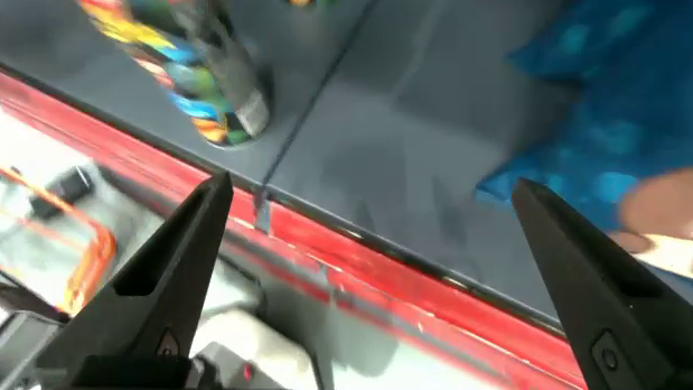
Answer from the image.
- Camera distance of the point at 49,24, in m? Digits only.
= 0.364
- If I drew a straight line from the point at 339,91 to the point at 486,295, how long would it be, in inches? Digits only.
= 8.1
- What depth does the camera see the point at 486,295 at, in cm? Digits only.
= 27.1
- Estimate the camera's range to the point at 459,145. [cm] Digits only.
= 30.5
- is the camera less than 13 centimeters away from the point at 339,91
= No
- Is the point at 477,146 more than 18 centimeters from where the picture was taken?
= Yes
